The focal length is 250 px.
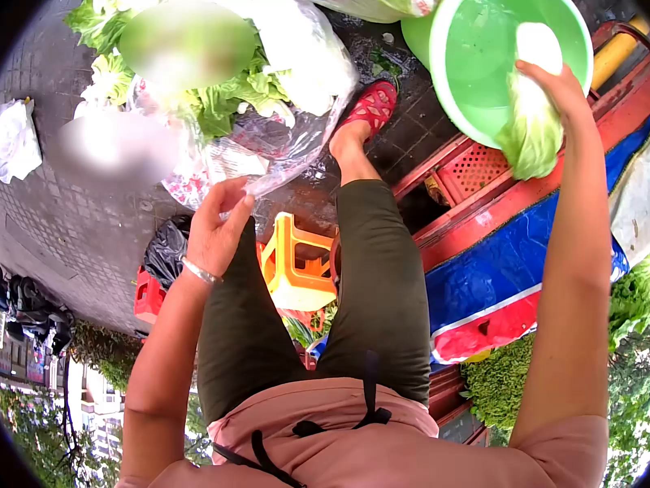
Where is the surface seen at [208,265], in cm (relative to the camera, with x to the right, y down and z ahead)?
(-12.6, 2.3, 25.0)

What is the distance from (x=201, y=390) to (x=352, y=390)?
262 millimetres

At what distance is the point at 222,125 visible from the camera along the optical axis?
524 mm

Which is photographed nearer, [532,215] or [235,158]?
[532,215]

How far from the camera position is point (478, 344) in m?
0.439

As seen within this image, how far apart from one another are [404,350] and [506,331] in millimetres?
277

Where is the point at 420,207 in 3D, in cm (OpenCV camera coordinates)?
(33.8, -13.2, 84.0)

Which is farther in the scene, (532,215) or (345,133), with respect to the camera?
(345,133)

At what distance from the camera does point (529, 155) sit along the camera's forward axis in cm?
25.6

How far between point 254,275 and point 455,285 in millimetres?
444

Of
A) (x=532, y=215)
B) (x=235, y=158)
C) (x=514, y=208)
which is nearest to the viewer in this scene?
(x=532, y=215)

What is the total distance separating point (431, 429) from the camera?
0.927ft

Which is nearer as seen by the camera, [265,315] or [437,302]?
[265,315]

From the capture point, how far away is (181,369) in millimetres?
227

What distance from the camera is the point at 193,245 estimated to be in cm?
25.6

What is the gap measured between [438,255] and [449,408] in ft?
2.515

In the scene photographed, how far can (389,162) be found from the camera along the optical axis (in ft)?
2.538

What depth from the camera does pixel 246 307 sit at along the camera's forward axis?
1.396ft

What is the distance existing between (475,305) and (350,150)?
18.35 inches

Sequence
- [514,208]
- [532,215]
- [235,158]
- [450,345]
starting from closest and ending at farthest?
[532,215]
[514,208]
[450,345]
[235,158]

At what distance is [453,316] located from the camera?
49.1 cm

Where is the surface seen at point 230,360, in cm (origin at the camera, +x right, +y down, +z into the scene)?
(-15.5, 18.7, 35.3)

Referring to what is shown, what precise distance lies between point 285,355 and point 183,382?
0.638ft
